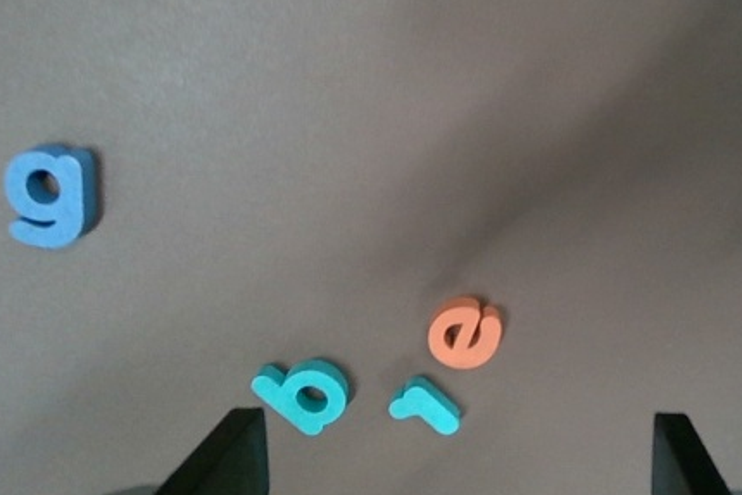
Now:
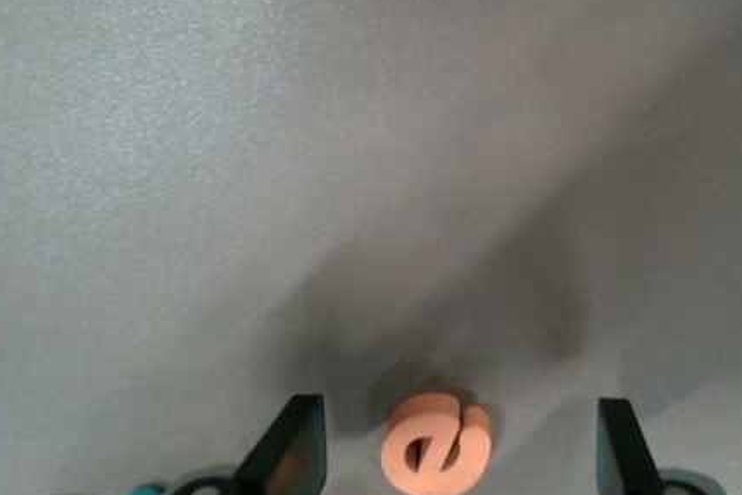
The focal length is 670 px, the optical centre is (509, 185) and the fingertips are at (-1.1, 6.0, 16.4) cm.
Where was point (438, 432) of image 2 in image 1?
[466, 320]
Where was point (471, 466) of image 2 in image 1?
[488, 344]
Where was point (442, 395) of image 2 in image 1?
[467, 297]
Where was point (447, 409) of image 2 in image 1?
[472, 305]
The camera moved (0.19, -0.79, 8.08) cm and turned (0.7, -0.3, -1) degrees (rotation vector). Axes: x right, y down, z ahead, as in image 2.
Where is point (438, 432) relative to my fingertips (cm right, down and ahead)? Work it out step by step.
Same point in image 1: (466, 320)
Lens distortion: small
Without the rotation = (466, 320) rotated by (-0.7, 0.3, 1) degrees = (467, 328)
Parallax in y = 328 − 432 = -104 px
Pixels from centre = 328 − 185 = 143 px
Depth = (focal length × move down − pixels from centre × move ahead) / parallax = (670 × (-0.79) − 143 × 8.08) / (-104) = (-529.3 − 1155.44) / (-104) = -1684.74 / (-104) = 16.2 cm
Right of the camera = (x − centre x) × depth / focal length = (438 − 509) × 16.2 / 670 = -1.7 cm
Down from the camera = (y − centre y) × depth / focal length = (432 − 185) × 16.2 / 670 = 6.0 cm
From the fingertips = (right, down, depth) − fingertips = (-1.7, 6.0, 16.2) − (-1.1, 6.0, 16.4) = (-0.6, 0.0, -0.2) cm
Would closing now pinch that exact spot? yes
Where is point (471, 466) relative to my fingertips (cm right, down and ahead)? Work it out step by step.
Same point in image 1: (488, 344)
Lens distortion: small
Without the rotation = (488, 344) rotated by (-0.7, 0.3, 1) degrees = (489, 352)
Parallax in y = 352 − 466 = -114 px
Pixels from centre = 352 − 185 = 167 px
Depth = (focal length × move down − pixels from centre × move ahead) / parallax = (670 × (-0.79) − 167 × 8.08) / (-114) = (-529.3 − 1349.36) / (-114) = -1878.66 / (-114) = 16.5 cm
Right of the camera = (x − centre x) × depth / focal length = (471 − 509) × 16.5 / 670 = -0.9 cm
Down from the camera = (y − centre y) × depth / focal length = (466 − 185) × 16.5 / 670 = 6.9 cm
From the fingertips = (right, down, depth) − fingertips = (-0.9, 6.9, 16.5) − (-1.1, 6.0, 16.4) = (0.2, 0.9, 0.1) cm
Would closing now pinch that exact spot? maybe
